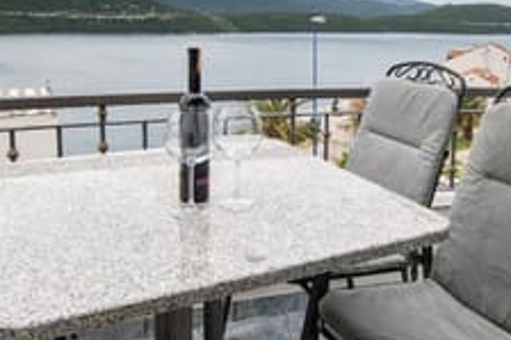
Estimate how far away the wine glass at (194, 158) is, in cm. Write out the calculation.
Endpoints: (205, 119), (200, 204)
Physical span ≈ 23.3 cm
Span in the image = √((205 - 200)² + (204 - 119)²) = 85 px
Focal length ≈ 510 px
Depth = focal length · physical span / span in the image = 510 · 23.3 / 85 = 139.8 cm
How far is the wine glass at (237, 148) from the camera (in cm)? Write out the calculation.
Endpoints: (237, 102), (237, 209)
Physical span ≈ 32.2 cm
Span in the image = 209 - 102 = 107 px
Depth = focal length · physical span / span in the image = 510 · 32.2 / 107 = 153.5 cm
